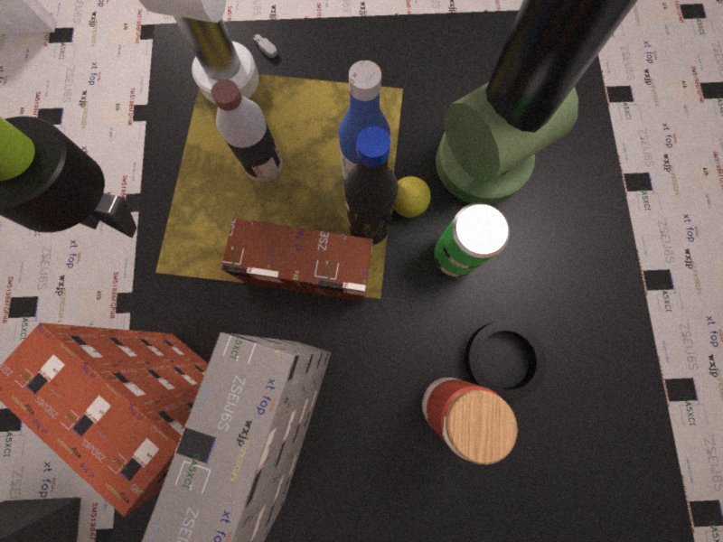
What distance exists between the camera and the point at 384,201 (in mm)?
408

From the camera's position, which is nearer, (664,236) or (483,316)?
(483,316)

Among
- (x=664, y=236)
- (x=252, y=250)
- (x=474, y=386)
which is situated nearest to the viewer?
(x=474, y=386)

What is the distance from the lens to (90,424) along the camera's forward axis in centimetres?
29.4

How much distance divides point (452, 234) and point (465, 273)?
9.9 centimetres

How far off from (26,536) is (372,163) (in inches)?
58.10

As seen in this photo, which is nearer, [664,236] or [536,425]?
[536,425]

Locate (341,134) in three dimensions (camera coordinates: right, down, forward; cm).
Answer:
(-2.3, -15.5, 42.7)

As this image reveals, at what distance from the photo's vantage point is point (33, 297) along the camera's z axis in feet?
4.669

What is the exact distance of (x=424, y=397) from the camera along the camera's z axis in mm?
497

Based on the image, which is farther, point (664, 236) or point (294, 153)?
point (664, 236)

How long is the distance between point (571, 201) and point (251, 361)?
53.1cm

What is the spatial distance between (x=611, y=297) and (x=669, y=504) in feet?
0.882

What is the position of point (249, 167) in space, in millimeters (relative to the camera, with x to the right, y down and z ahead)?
(-156, -144, 527)

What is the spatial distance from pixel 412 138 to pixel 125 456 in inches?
20.77

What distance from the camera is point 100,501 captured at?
1.281 m

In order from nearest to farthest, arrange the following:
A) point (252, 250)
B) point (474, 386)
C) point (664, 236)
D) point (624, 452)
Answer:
1. point (474, 386)
2. point (252, 250)
3. point (624, 452)
4. point (664, 236)

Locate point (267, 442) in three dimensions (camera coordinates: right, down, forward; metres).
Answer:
(-0.058, 0.107, 0.235)

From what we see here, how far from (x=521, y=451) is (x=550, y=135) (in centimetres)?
40.0

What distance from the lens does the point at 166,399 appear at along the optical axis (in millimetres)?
343

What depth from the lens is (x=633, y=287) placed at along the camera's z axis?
1.769 feet

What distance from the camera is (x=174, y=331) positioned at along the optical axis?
0.528 metres

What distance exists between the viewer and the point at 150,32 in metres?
1.661
